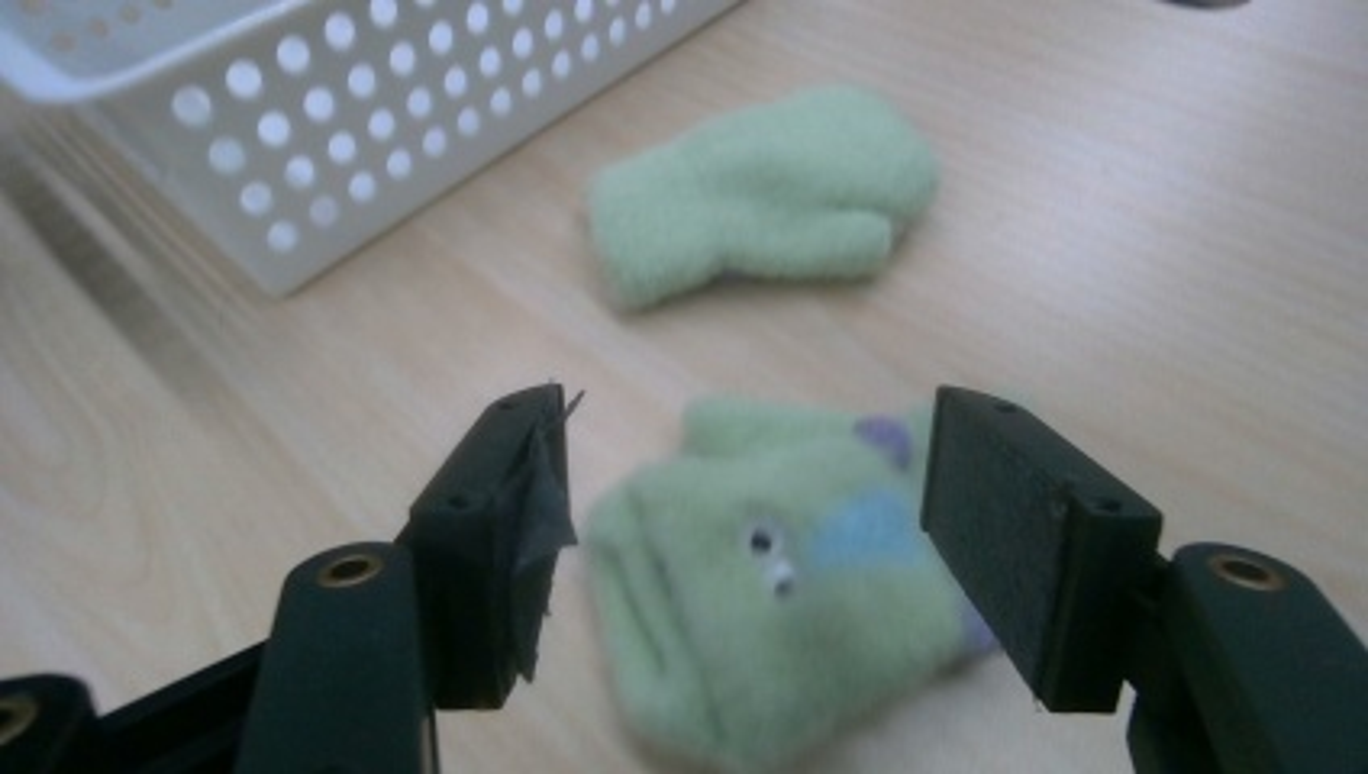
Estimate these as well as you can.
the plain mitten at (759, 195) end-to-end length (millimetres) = 113
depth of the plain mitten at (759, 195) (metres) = 0.222
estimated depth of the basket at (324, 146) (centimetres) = 21.3
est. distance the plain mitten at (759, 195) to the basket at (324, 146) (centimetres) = 13.5
